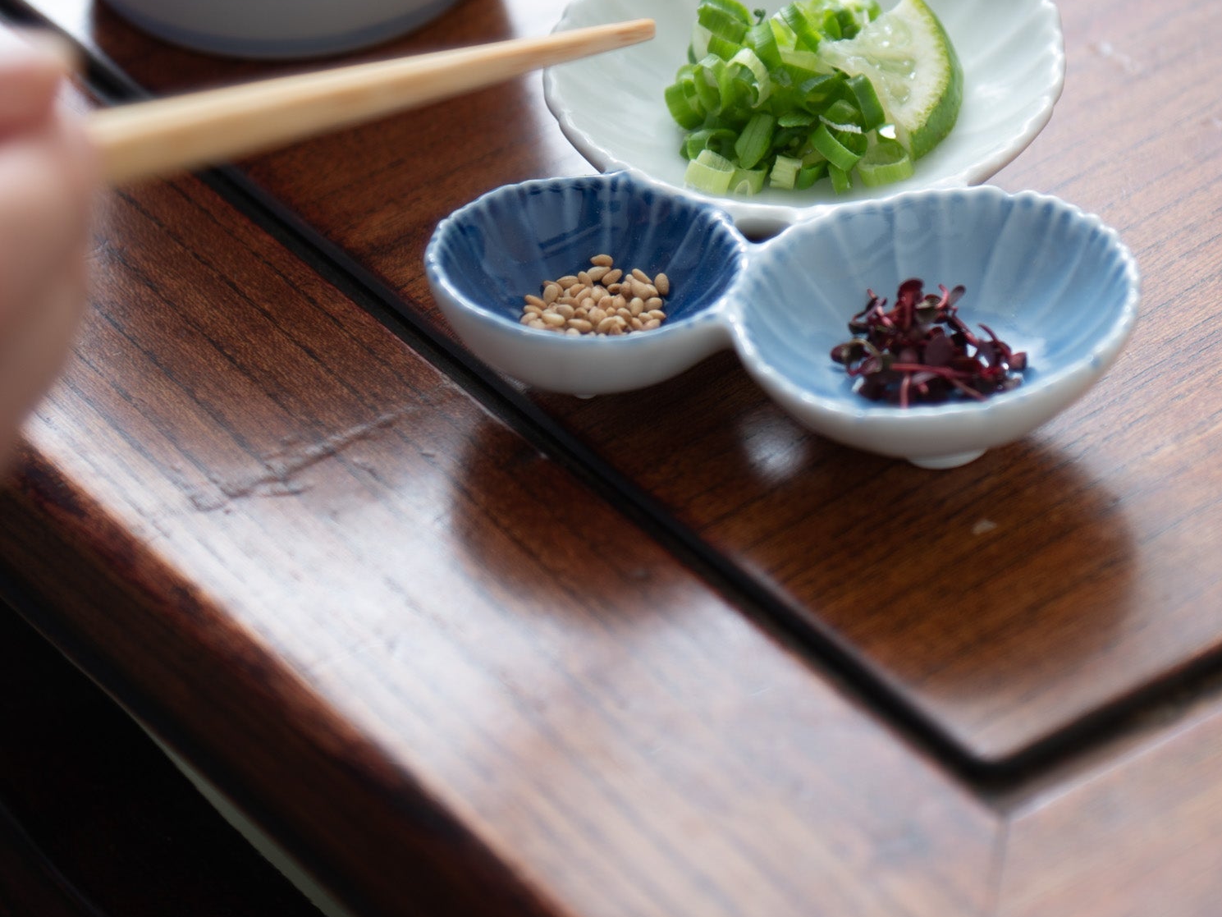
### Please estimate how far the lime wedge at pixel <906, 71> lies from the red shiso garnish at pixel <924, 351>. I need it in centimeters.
Around 6.8 centimeters, point to point.

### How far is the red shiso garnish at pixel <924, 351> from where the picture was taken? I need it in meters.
Depth: 0.415 meters.

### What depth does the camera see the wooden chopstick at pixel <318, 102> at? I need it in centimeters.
Estimated at 37.2 centimeters.

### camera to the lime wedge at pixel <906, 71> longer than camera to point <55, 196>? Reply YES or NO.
YES.

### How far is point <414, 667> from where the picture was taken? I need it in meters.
It's roughly 0.397 meters from the lens.

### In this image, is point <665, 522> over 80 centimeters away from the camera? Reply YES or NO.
NO.

